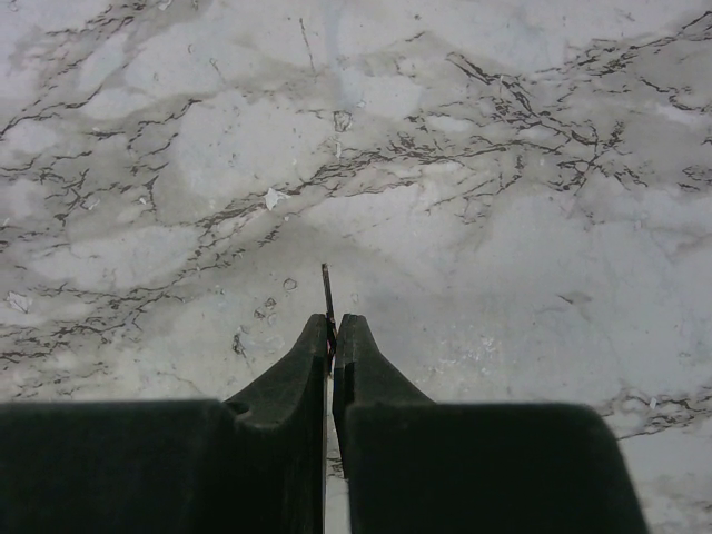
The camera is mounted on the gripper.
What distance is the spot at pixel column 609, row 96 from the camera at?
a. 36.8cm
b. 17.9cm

b. 17.9cm

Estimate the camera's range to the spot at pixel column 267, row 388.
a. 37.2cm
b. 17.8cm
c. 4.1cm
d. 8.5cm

d. 8.5cm

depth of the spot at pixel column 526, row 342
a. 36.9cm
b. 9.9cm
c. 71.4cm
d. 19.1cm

d. 19.1cm

